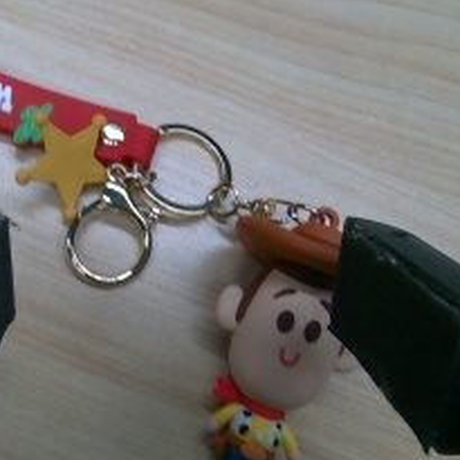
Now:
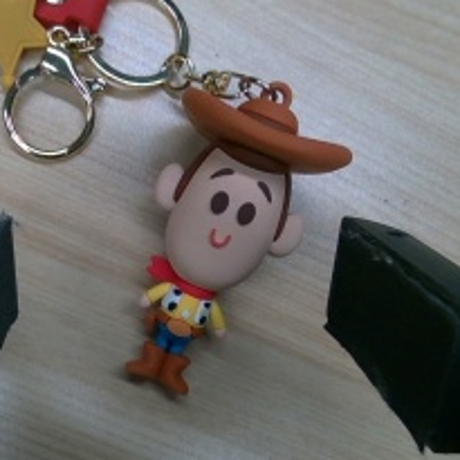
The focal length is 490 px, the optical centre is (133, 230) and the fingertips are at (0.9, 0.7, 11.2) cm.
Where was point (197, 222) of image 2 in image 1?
[264, 341]
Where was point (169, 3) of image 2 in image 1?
[211, 141]
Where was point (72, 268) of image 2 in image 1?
[135, 392]
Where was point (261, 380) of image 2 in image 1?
out of view
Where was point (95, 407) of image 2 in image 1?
out of view
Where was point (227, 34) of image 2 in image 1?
[264, 166]
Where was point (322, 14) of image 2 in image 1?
[345, 146]
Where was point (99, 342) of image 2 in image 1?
out of view
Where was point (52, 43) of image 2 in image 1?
[111, 179]
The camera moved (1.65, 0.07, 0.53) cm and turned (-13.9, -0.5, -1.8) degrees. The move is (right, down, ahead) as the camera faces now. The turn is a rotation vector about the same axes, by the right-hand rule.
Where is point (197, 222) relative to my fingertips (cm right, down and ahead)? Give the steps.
Match in image 1: (264, 341)
Lens distortion: small
With the camera's turn undone = (264, 341) rotated by (13.9, 0.5, 1.8) degrees = (264, 224)
Parallax in x = 264 - 197 = 67 px
Pixels from centre = 264 - 133 = 131 px
Depth = (focal length * move right - pixels from centre * move ahead) / parallax = (490 * 1.65 - 131 * 0.53) / 67 = (808.5 - 69.43) / 67 = 739.07 / 67 = 11.0 cm
Right of the camera = (x - centre x) * depth / focal length = (197 - 133) * 11.0 / 490 = 1.4 cm
Down from the camera = (y - centre y) * depth / focal length = (222 - 230) * 11.0 / 490 = -0.2 cm
Offset = (right, down, depth) - fingertips = (1.4, -0.2, 11.0) - (0.9, 0.7, 11.2) = (0.5, -0.9, -0.2) cm
If I closed now, would that point be between the fingertips? yes
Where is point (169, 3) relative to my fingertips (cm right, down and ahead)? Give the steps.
Match in image 1: (211, 141)
Lens distortion: small
With the camera's turn undone = (211, 141) rotated by (13.9, 0.5, 1.8) degrees = (227, 12)
Parallax in x = 227 - 169 = 58 px
Pixels from centre = 227 - 133 = 94 px
Depth = (focal length * move right - pixels from centre * move ahead) / parallax = (490 * 1.65 - 94 * 0.53) / 58 = (808.5 - 49.82) / 58 = 758.68 / 58 = 13.1 cm
Right of the camera = (x - centre x) * depth / focal length = (169 - 133) * 13.1 / 490 = 1.0 cm
Down from the camera = (y - centre y) * depth / focal length = (3 - 230) * 13.1 / 490 = -6.1 cm
Offset = (right, down, depth) - fingertips = (1.0, -6.1, 13.1) - (0.9, 0.7, 11.2) = (0.1, -6.8, 1.9) cm
If I closed now, would that point be between the fingertips? no
